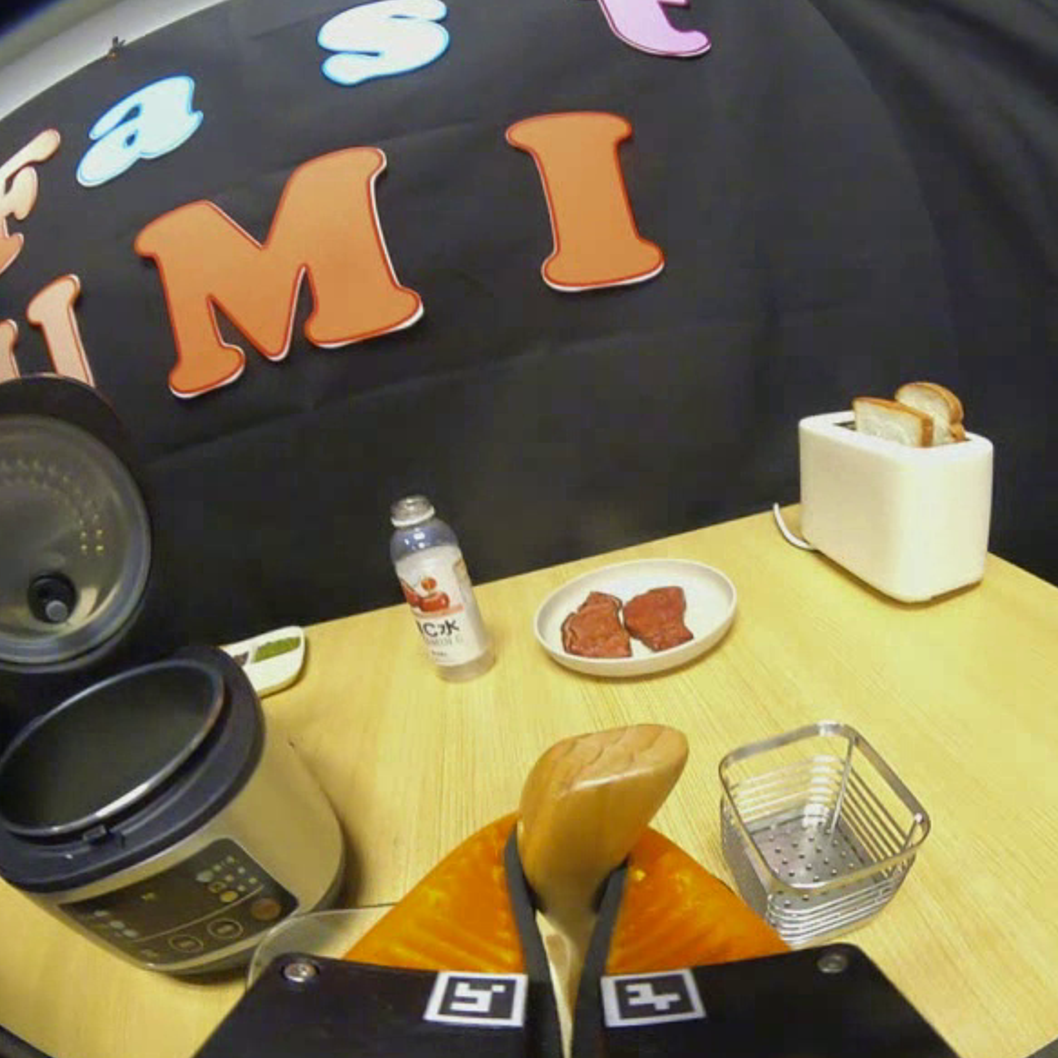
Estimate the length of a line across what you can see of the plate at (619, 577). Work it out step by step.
Actual span ~ 20.8 cm
Opposite edges: (534, 631), (736, 606)
Span in pixels = sqrt((736 - 534)**2 + (631 - 606)**2) = 204 px
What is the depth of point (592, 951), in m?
0.077
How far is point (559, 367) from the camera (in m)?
0.707
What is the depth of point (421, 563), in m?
0.510
